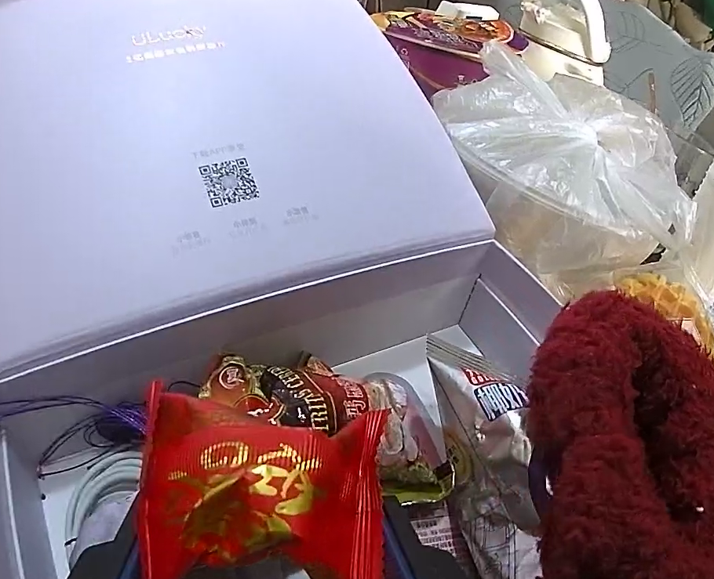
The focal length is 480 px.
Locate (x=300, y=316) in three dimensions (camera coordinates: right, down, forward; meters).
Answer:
(-0.021, 0.010, 0.179)

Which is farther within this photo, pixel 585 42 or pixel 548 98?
pixel 585 42

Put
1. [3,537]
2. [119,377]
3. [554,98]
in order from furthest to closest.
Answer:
[554,98]
[119,377]
[3,537]

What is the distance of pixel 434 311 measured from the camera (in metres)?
0.22

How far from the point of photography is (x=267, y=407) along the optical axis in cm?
13.2

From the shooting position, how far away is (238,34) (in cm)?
20.1

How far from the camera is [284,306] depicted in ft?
0.56

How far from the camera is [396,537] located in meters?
0.09

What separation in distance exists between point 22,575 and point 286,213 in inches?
5.98

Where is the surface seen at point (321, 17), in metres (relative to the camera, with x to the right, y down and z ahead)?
(-0.011, -0.144, 0.224)

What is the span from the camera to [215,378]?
5.70 inches

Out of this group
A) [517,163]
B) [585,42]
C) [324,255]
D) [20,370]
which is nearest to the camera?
[20,370]

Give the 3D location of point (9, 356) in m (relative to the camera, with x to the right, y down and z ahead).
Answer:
(-0.109, 0.017, 0.123)

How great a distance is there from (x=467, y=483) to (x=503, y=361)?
3.27 inches

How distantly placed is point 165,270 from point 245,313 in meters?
0.03

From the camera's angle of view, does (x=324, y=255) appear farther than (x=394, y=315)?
No

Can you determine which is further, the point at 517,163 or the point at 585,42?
the point at 585,42

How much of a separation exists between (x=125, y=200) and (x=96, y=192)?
0.038 feet

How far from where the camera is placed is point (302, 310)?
177mm

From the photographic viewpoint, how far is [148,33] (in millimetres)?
185

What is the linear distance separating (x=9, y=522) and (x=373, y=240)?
0.16 m

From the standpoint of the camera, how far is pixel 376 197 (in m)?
0.19

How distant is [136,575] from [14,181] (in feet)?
0.48
